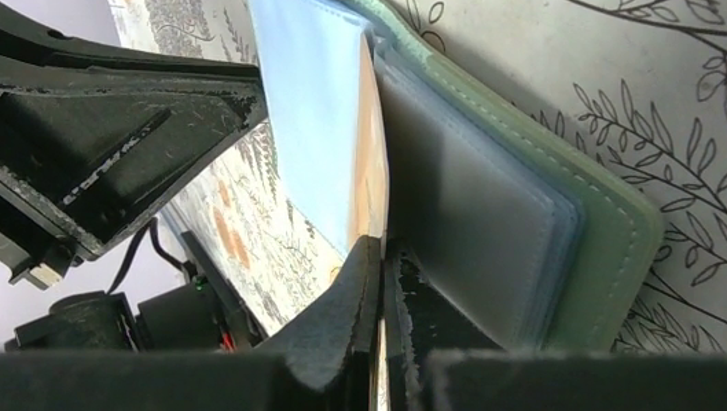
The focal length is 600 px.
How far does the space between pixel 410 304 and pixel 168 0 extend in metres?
0.303

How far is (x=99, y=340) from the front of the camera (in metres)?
0.454

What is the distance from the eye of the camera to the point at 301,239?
0.269 metres

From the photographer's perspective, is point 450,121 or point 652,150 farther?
point 450,121

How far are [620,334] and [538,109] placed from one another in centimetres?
4.5

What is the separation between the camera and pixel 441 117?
121 mm

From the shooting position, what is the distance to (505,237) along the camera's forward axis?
114 millimetres

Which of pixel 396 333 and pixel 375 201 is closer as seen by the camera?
pixel 396 333

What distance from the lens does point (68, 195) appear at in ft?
0.681

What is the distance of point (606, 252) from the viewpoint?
3.87 inches

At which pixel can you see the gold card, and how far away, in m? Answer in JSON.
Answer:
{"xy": [373, 156], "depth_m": 0.146}

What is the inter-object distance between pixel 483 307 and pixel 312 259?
145 millimetres

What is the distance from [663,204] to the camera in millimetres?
92

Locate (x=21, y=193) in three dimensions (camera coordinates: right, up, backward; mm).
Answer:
(-114, 4, -202)

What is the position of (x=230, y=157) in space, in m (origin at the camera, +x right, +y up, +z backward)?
(-0.075, 0.027, -0.338)

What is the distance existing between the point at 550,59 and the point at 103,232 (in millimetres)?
174

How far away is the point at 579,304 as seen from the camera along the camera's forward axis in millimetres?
107
